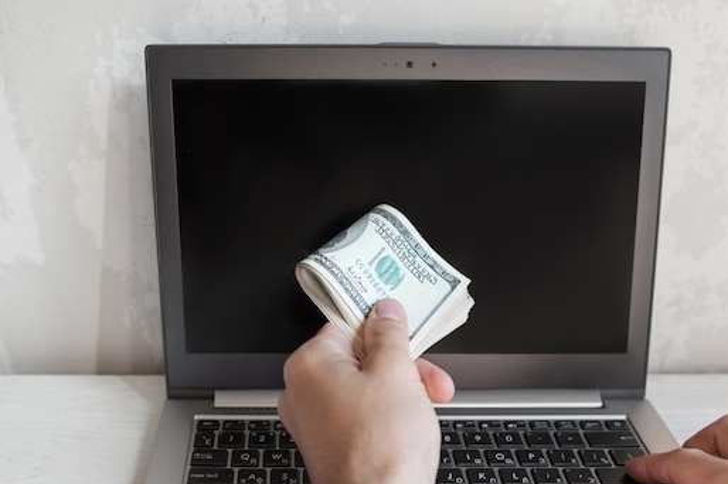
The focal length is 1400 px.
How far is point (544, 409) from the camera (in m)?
0.903
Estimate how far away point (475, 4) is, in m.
0.899
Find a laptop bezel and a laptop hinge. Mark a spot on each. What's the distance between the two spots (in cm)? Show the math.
Laptop bezel: pixel (410, 67), depth ≈ 85.7 cm
Laptop hinge: pixel (453, 404), depth ≈ 90.1 cm
Difference in the image plane ≈ 21.1 cm
Depth difference = 90.1 - 85.7 = 4.4 cm
Distance = √(difference in the image plane² + depth difference²) = √(21.1² + 4.4²) = 21.6 cm
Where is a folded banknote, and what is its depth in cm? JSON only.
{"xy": [385, 276], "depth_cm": 82.9}
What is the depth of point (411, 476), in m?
0.702
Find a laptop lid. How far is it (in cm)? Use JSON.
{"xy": [439, 164], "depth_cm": 87.7}
